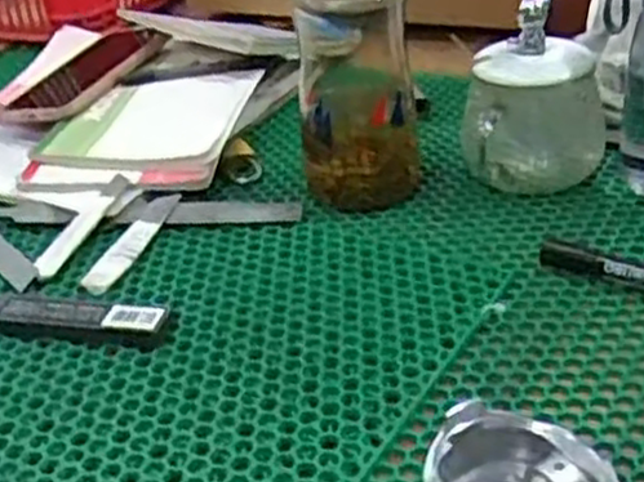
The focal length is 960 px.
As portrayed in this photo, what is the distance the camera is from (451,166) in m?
0.680

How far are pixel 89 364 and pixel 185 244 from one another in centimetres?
12.6

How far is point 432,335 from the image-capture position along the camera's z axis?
0.518 m

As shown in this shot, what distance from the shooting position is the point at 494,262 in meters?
0.579

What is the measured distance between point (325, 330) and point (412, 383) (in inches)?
2.54

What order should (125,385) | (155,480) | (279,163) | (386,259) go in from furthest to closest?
(279,163) → (386,259) → (125,385) → (155,480)

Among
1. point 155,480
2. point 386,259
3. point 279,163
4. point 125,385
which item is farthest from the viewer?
point 279,163

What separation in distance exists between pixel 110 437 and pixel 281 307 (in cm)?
12.8

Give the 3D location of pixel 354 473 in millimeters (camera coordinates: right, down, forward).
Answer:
(15, 106, 438)

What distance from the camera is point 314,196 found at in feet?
2.165

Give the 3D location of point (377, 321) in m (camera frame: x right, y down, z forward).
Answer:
(0.031, 0.045, 0.532)

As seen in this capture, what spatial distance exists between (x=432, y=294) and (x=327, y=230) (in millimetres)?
104

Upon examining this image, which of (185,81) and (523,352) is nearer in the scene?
(523,352)

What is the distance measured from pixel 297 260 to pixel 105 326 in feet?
0.413

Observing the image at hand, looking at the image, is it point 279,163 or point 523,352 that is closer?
point 523,352

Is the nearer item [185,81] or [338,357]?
[338,357]

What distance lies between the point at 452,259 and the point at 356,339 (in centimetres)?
9.7

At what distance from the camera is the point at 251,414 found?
47.5 cm

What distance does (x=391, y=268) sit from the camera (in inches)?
22.66

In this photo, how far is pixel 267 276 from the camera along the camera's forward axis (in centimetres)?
57.7

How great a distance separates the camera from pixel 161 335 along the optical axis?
20.96 inches

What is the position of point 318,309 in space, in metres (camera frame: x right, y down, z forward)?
(-0.002, 0.039, 0.546)

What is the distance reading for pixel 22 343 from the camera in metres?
0.541
